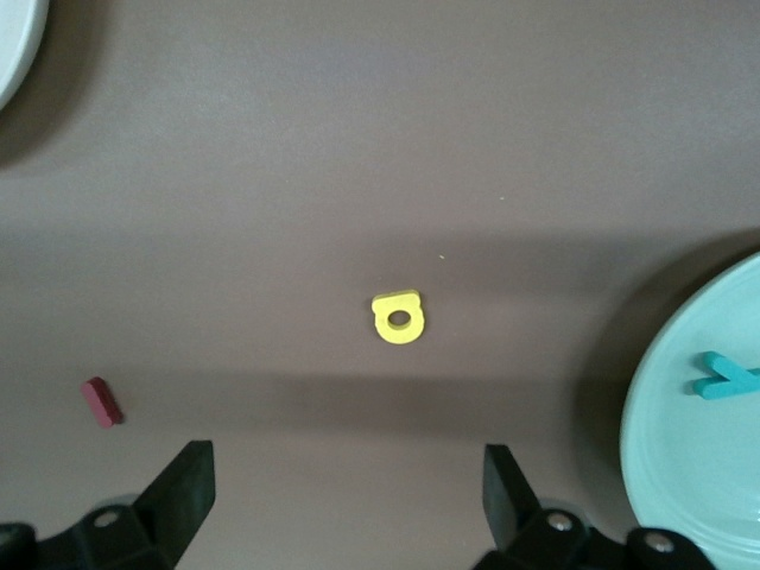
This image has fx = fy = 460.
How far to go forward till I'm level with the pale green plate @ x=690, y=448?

About 6.9 centimeters.

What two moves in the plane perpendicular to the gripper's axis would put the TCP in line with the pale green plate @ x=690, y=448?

Right 17.2 centimeters; down 3.3 centimeters.

